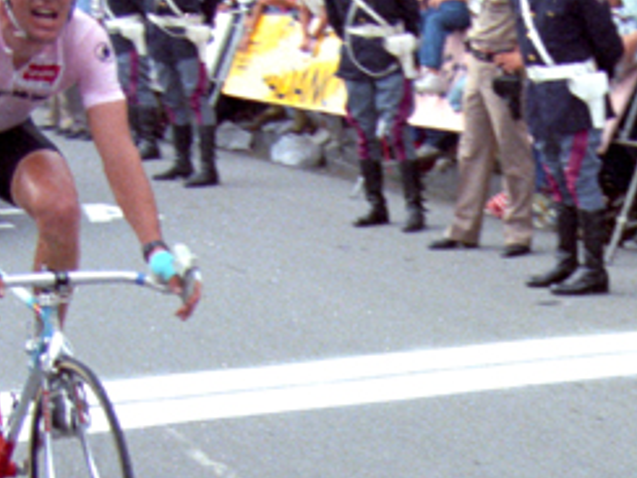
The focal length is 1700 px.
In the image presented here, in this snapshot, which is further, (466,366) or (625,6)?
(625,6)

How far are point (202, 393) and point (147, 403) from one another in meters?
0.27

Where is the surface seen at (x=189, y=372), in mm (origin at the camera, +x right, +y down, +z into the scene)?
(-581, 599, 7630)

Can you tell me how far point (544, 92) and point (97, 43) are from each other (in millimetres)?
4742

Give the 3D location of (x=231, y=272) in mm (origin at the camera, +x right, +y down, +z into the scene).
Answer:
(-511, 198, 9929)

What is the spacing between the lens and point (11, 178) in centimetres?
536

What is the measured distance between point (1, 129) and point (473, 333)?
348cm

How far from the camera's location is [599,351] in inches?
308

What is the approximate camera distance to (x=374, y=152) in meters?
11.7

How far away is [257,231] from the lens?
37.6ft

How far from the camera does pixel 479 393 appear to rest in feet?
23.3

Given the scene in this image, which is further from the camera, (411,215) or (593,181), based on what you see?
(411,215)

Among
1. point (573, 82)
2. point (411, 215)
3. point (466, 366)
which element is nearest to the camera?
point (466, 366)

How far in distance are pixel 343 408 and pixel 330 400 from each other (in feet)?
0.45

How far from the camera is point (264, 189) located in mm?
13484

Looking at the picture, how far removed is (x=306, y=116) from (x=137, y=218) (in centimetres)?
1046

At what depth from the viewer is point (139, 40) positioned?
47.8 ft

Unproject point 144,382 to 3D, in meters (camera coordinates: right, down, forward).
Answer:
(-0.76, 0.63, 7.45)

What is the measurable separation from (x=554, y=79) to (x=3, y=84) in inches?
192

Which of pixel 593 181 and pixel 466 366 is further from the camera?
pixel 593 181

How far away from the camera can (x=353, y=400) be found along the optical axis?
23.0ft

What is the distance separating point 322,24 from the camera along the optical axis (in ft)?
45.7

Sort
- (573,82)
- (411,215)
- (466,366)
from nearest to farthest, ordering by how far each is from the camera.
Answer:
(466,366), (573,82), (411,215)
